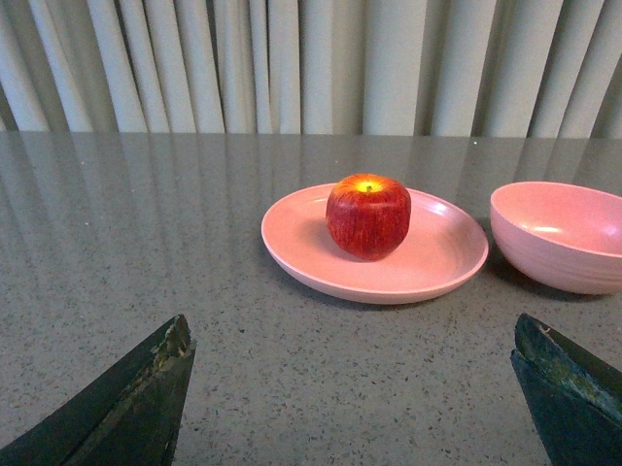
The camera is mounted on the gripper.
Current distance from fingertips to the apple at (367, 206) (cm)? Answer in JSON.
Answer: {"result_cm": 20.6}
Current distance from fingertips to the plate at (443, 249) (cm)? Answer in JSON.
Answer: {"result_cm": 27.2}
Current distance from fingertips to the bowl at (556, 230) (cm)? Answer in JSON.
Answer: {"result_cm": 35.3}
